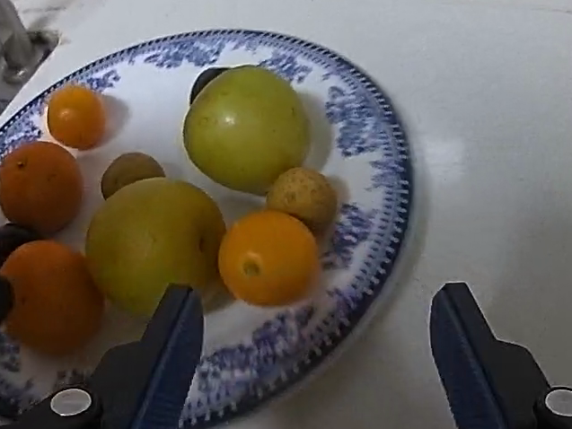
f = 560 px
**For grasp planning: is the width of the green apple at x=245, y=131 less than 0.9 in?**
no

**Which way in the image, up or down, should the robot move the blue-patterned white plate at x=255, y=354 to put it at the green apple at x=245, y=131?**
up

